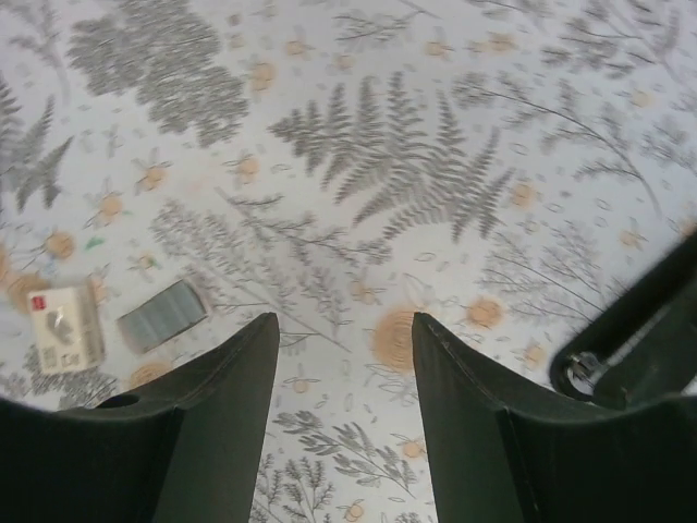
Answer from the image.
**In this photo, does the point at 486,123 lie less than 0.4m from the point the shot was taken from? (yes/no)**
yes

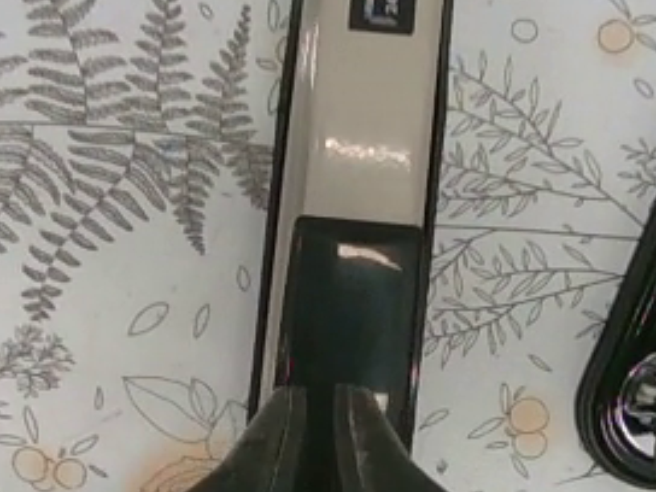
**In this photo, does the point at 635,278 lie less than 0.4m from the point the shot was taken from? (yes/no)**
yes

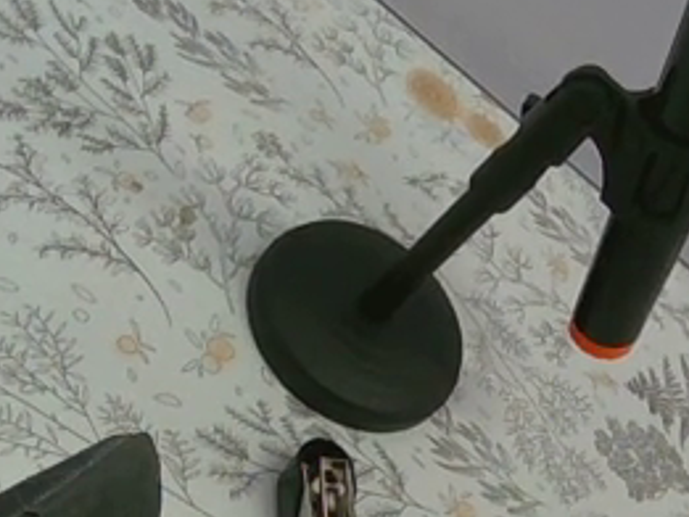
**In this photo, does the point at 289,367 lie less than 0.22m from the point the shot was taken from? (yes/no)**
no

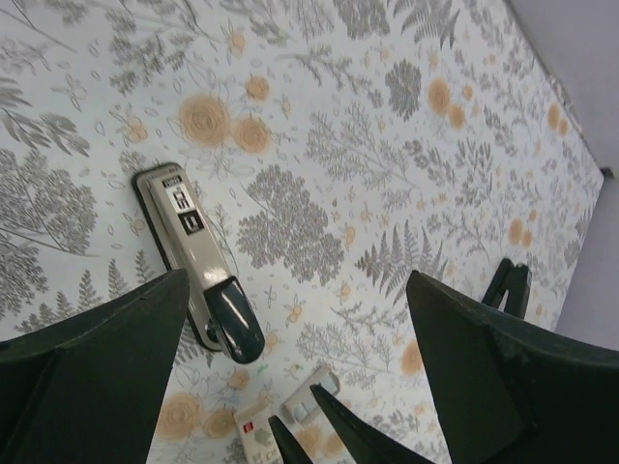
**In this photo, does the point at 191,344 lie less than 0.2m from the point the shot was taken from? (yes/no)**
no

